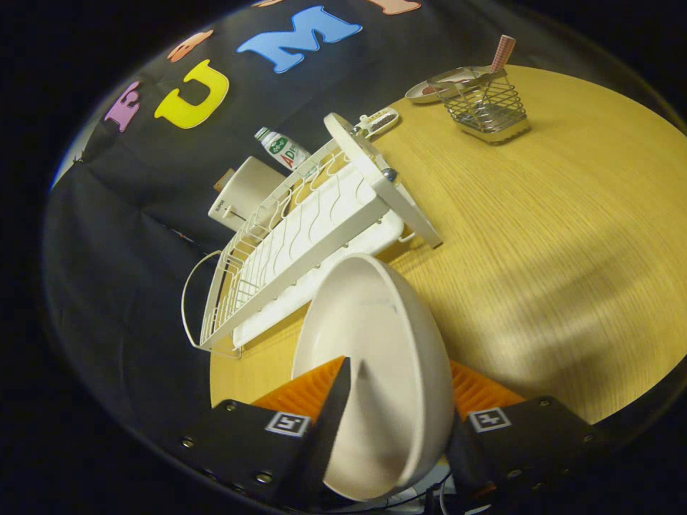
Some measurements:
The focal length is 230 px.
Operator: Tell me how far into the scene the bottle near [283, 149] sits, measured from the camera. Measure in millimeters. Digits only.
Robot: 445
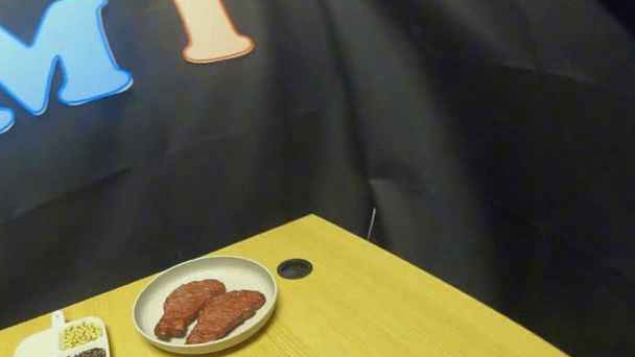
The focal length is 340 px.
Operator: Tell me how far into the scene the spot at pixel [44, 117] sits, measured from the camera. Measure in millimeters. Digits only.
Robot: 489
